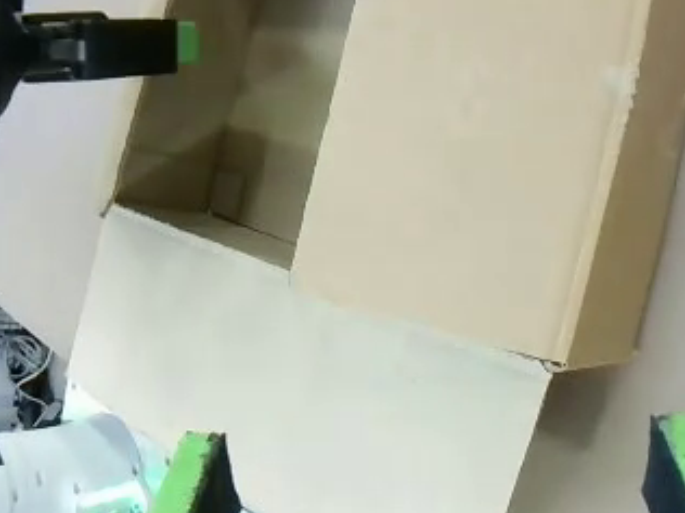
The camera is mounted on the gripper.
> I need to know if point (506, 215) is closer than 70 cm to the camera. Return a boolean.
true
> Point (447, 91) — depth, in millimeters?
319 mm
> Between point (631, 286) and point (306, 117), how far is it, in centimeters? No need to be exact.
27 cm
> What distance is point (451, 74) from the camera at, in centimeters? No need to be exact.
32 cm
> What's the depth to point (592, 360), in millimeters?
336 mm
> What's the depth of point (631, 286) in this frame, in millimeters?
357 mm
